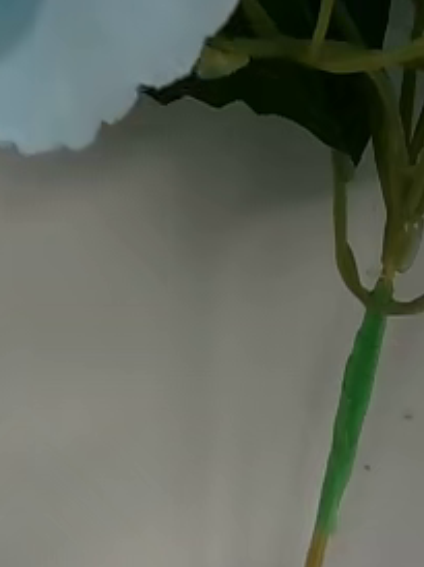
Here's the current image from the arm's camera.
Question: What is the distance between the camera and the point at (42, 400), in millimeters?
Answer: ~141mm

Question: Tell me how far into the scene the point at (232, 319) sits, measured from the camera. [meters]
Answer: ~0.146m

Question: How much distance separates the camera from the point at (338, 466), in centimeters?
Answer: ~15.5cm

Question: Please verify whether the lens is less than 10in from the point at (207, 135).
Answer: yes

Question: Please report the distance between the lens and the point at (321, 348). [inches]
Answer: ~5.9in

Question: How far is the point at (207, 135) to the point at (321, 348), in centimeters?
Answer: ~4.4cm

